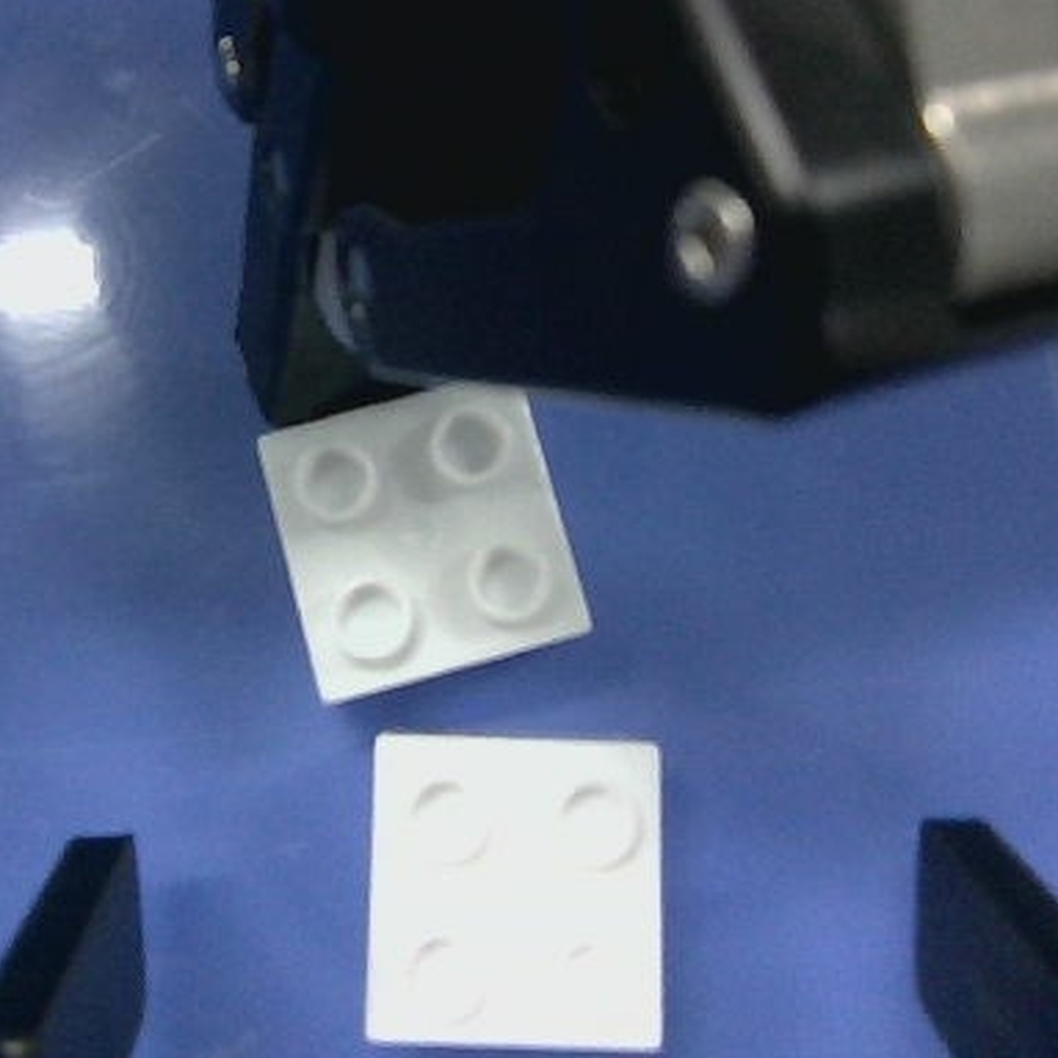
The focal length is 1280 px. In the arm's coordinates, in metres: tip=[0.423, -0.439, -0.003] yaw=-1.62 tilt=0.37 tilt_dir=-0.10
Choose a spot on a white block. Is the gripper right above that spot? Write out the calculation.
White block: at (515, 849)
Spot straight below the gripper: (520, 857)
Error right in the picture ≈ -0.002 m
Error up in the picture ≈ 0.002 m
Picture right, in the arm's axes = (cos(yaw), sin(yaw)) = (cos(-1.62), sin(-1.62)) = (-0.049, -0.999)
Picture up, in the arm's axes = (-sin(yaw), cos(yaw)) = (0.999, -0.049)
Move = error right × picture right + error up × picture up = -0.002 × (-0.049, -0.999) + 0.002 × (0.999, -0.049) = (0.002, 0.002) m
Goal = tip + move = (0.423, -0.439) + (0.002, 0.002) = (0.425, -0.437) m
Distance to move = √(0.002² + 0.002²) = 0.003 m
Lined up (within 0.02 m)? 0.003 < 0.02, so yes
